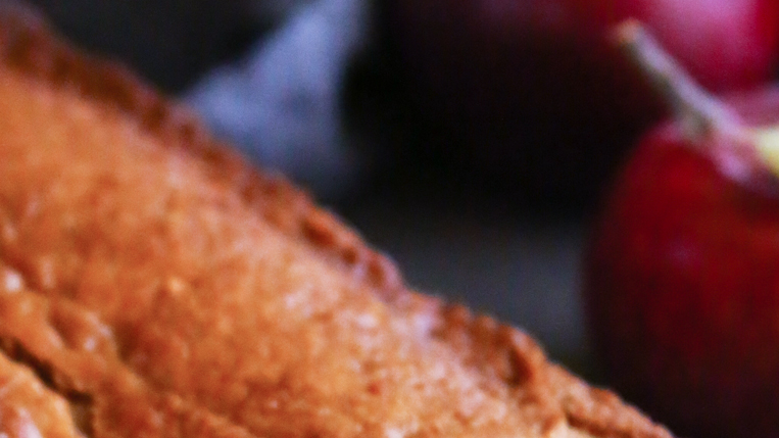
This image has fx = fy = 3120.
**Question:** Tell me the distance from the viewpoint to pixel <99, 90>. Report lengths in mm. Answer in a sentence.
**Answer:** The z-distance from the camera to pixel <99, 90> is 491 mm.

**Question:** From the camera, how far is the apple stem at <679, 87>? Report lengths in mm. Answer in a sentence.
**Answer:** Relative to the camera, the apple stem at <679, 87> sits at a depth of 487 mm.

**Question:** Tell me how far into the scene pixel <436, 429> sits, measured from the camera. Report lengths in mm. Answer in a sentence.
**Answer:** The range from the camera to pixel <436, 429> is 431 mm.

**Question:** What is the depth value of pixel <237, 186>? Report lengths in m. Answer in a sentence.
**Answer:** Along the camera's viewing axis, pixel <237, 186> is 0.477 m out.

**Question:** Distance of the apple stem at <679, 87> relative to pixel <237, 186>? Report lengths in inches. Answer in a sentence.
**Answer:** The distance of pixel <237, 186> from the apple stem at <679, 87> is about 2.8 in.

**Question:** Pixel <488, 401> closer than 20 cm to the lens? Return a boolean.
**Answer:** false

